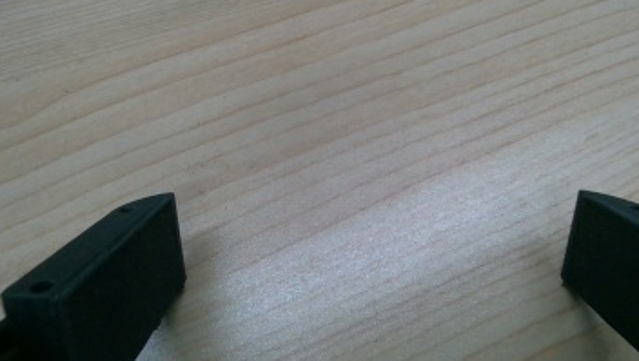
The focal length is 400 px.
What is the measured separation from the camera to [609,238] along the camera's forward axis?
0.08 metres

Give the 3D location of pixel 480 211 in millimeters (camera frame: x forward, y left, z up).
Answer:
(112, -46, -9)

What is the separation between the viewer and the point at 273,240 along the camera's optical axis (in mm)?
109

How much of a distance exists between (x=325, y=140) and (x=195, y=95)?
47 mm

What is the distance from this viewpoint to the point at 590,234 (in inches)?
3.16

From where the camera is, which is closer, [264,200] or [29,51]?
[264,200]

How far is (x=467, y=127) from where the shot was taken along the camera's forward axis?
12.4cm

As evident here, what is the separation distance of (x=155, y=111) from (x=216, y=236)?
4.9cm

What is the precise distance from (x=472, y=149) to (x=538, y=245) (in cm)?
3.4

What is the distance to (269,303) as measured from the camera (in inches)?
4.00

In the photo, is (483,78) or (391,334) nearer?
(391,334)

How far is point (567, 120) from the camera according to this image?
0.409 ft

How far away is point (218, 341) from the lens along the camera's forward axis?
3.85 inches

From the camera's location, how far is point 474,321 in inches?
3.89

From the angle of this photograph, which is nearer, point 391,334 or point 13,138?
point 391,334

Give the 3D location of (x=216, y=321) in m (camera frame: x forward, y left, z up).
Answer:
(0.100, 0.026, -0.036)

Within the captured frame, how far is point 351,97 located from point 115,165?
3.00 inches

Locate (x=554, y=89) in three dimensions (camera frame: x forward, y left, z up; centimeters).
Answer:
(13.0, -7.9, 3.1)

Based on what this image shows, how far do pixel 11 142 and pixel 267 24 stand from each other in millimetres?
92

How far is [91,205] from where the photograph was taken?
114mm

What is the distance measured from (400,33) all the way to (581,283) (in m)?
0.10
